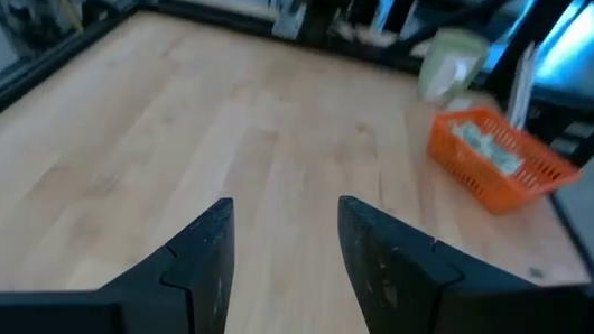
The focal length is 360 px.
tool tip to the orange basket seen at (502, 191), distance please
I need it in centimetres. -> The gap is 42.8 cm.
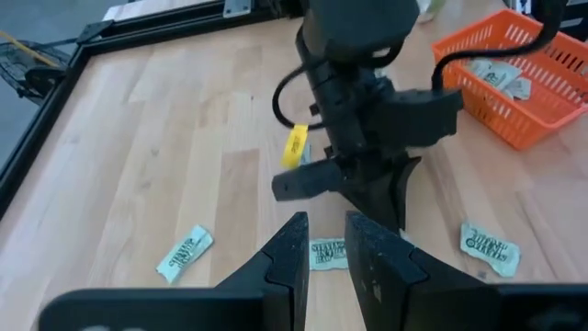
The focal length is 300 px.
tool tip to the orange basket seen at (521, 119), distance please
I need it in centimetres. -> The gap is 27.2 cm.
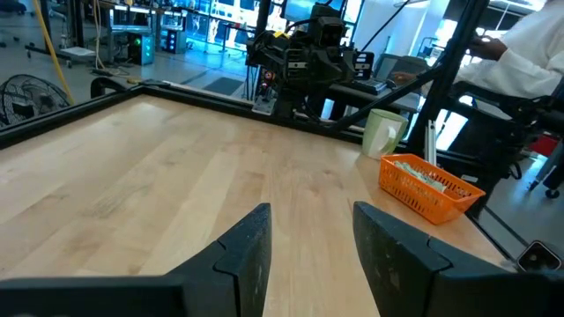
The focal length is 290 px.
tool tip to the orange basket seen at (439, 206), distance please
I need it in centimetres. -> The gap is 40.9 cm.
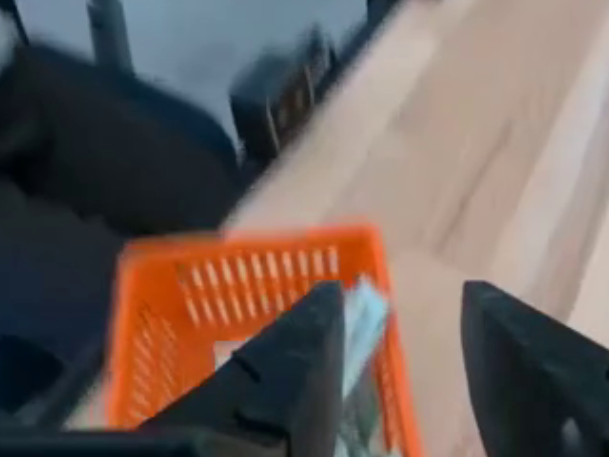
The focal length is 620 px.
tool tip to the orange basket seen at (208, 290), distance please
I need it in centimetres. -> The gap is 19.1 cm.
